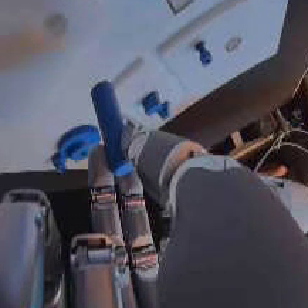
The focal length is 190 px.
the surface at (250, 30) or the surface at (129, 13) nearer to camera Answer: The surface at (129, 13)
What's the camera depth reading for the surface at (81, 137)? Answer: 25.4 cm
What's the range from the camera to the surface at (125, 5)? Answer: 14.1 cm
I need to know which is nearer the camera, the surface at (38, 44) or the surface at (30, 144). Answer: The surface at (38, 44)
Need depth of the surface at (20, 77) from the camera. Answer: 14.4 cm
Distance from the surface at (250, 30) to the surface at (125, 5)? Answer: 16.0 cm
